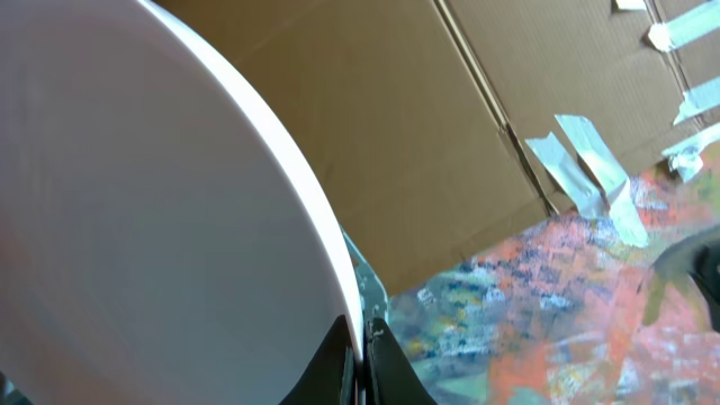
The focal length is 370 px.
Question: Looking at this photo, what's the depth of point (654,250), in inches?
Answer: 29.4 in

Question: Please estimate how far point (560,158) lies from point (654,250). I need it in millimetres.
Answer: 286 mm

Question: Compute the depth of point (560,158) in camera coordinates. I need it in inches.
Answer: 28.0 in

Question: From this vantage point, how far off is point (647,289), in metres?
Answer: 0.772 m

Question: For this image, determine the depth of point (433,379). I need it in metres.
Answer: 0.879 m

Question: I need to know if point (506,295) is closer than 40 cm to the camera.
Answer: No

